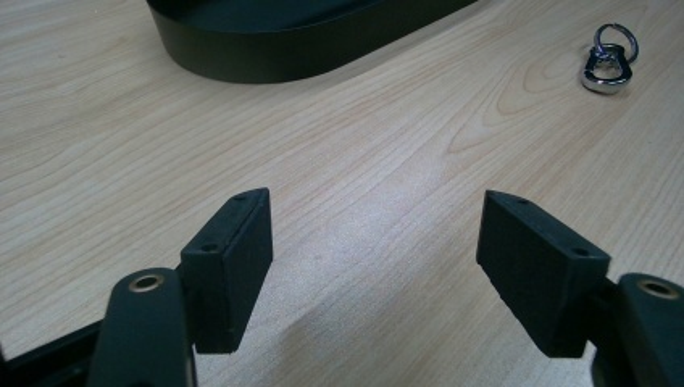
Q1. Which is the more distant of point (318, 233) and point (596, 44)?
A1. Point (596, 44)

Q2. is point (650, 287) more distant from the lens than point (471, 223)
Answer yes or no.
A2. No

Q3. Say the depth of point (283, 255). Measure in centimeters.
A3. 13.6 cm

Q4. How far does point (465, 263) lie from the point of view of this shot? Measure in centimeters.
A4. 13.4 cm

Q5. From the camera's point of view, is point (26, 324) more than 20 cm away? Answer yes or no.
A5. No

